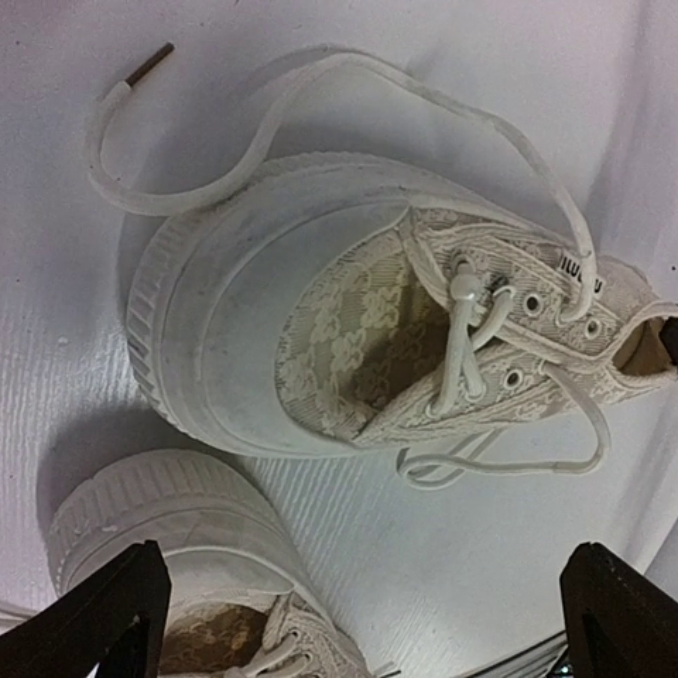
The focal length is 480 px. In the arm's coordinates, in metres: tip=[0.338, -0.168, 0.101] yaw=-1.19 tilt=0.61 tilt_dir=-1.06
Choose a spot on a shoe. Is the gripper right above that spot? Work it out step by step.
Shoe: pixel (305, 307)
Going straight down, the gripper lands at: (270, 457)
Gap right in the picture ≈ 0.012 m
Gap up in the picture ≈ 0.045 m
Picture right, in the arm's axes = (cos(yaw), sin(yaw)) = (cos(-1.19), sin(-1.19)) = (0.372, -0.928)
Picture up, in the arm's axes = (-sin(yaw), cos(yaw)) = (0.928, 0.372)
Move = gap right × picture right + gap up × picture up = 0.012 × (0.372, -0.928) + 0.045 × (0.928, 0.372) = (0.046, 0.006) m
Target = tip + move = (0.338, -0.168) + (0.046, 0.006) = (0.384, -0.162) m
Length of the move = √(0.046² + 0.006²) = 0.046 m
Lined up (within 0.02 m)? 0.046 ≥ 0.02, so no
